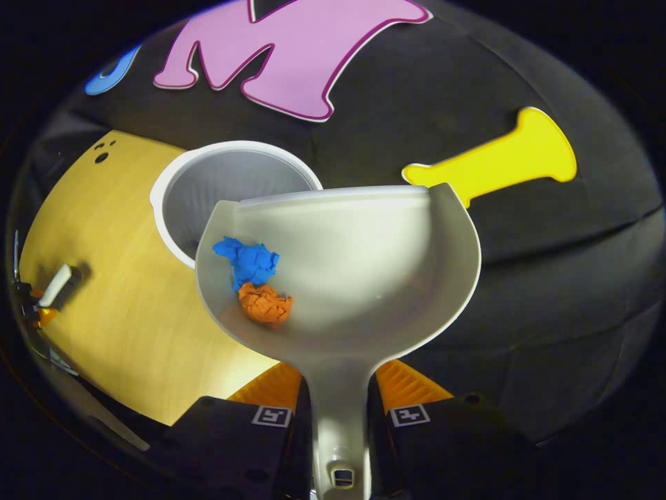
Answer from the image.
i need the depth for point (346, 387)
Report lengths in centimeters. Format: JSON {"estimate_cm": 9.3}
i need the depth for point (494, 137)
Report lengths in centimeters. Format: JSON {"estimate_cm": 19.2}
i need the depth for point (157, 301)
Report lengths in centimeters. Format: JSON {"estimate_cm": 31.5}
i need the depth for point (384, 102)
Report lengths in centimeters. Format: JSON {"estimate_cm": 21.7}
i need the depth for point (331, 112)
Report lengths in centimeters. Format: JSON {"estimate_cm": 25.3}
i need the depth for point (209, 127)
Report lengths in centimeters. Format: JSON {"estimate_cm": 32.3}
